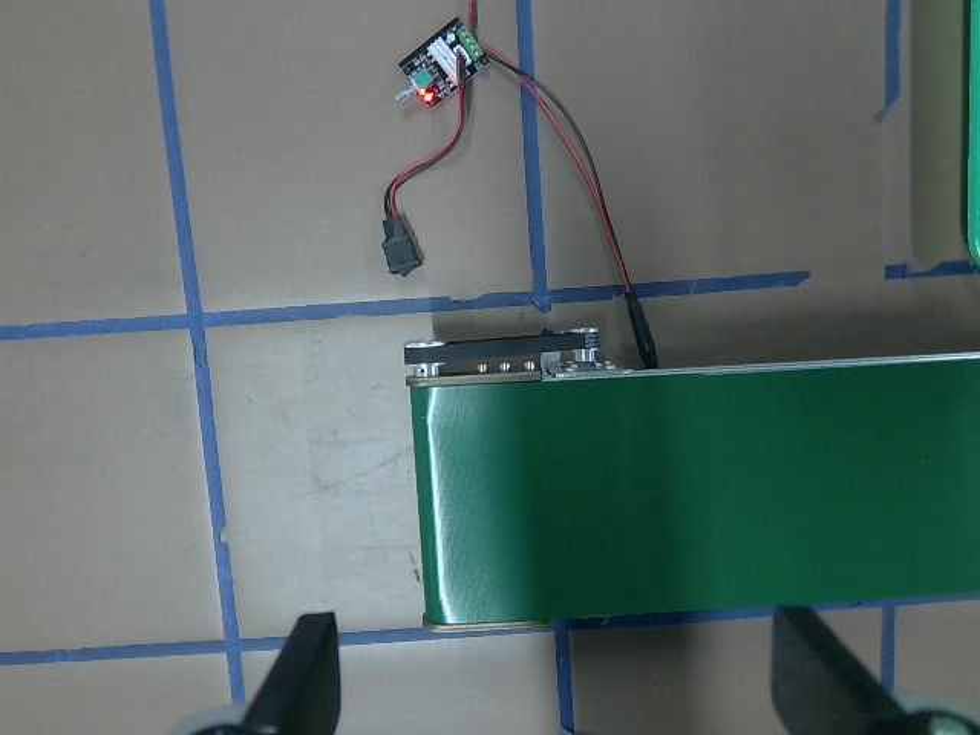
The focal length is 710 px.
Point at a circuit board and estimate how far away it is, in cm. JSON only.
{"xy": [431, 65], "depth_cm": 46.6}
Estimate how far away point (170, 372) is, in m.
0.49
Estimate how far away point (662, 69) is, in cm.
47.2
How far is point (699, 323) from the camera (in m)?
0.49
